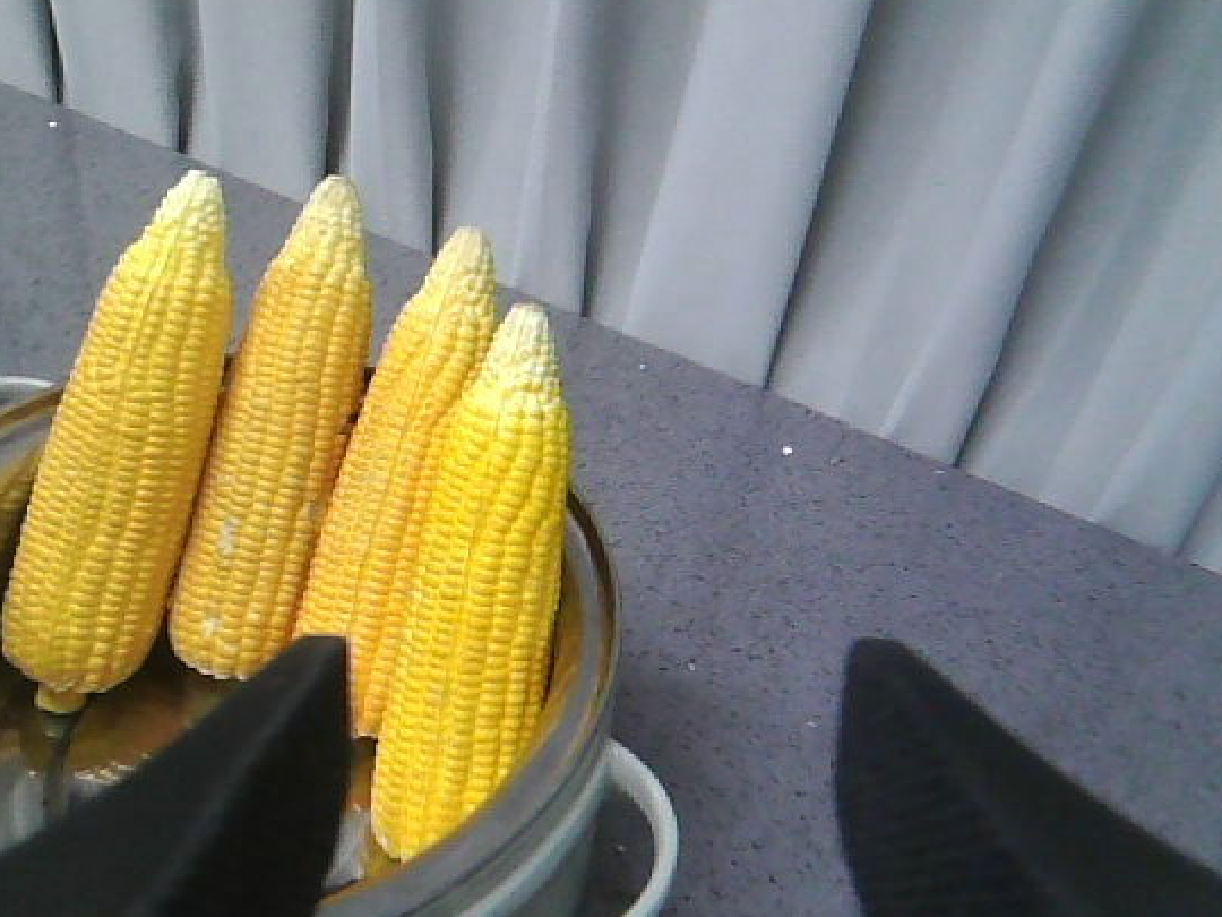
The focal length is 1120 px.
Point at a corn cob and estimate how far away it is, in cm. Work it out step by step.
Pixel: (109, 510)
Edges: (55, 710), (199, 172)
Size in pixels = √((199 − 55)² + (710 − 172)²) = 557 px
Physical size ≈ 18.8 cm
Depth = focal length × physical size / size in pixels = 1120 × 18.8 / 557 = 37.8 cm
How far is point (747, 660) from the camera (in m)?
0.535
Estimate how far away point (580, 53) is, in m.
0.644
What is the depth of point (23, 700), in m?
0.385
